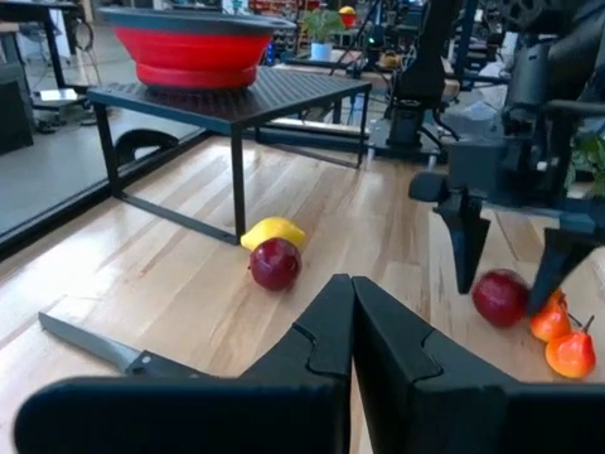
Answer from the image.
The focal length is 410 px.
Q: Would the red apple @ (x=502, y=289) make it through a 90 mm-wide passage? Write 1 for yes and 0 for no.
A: 1
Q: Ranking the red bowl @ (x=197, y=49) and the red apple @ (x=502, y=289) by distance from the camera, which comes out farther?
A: the red bowl
